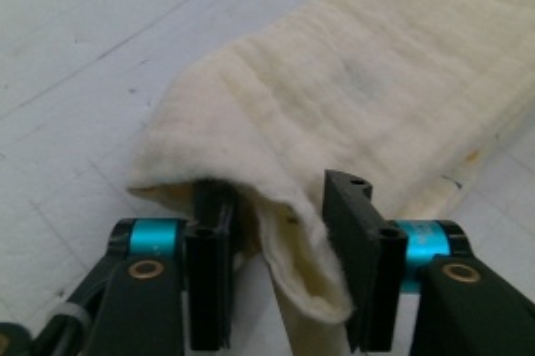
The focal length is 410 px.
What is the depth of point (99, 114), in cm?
12.9
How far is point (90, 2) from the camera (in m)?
0.149
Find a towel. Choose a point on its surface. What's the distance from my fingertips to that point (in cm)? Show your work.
Where the fingertips would meet: at (273, 213), depth ≈ 11.4 cm
Towel: at (383, 86), depth ≈ 10.3 cm
Forward = object depth − fingertip depth = 10.3 − 11.4 = -1.1 cm
Right of the fingertips ≈ 2.7 cm
Down from the fingertips ≈ -3.3 cm
Distance = √(forward² + right² + down²) = √((-1.1)² + 2.7² + (-3.3)²) = 4.4 cm
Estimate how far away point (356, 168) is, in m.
0.095
